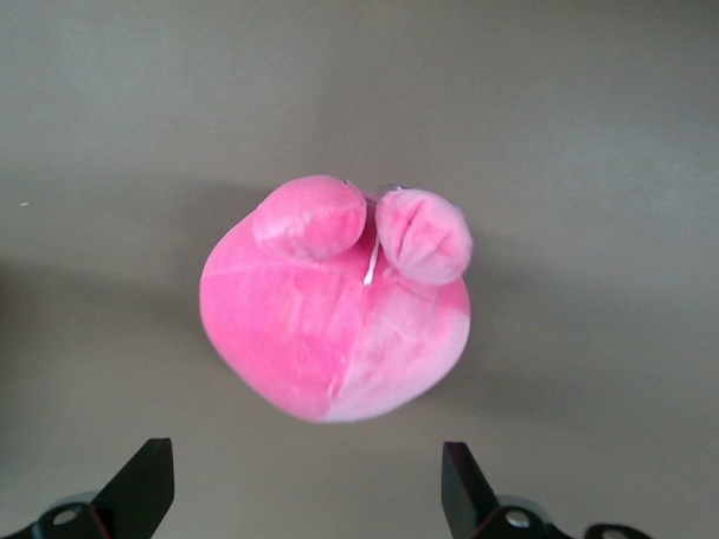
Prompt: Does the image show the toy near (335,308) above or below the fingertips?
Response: Above.

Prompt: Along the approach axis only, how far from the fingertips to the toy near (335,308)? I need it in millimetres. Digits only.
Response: 93

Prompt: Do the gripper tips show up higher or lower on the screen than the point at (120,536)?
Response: Higher.

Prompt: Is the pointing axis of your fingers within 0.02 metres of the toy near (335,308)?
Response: No.

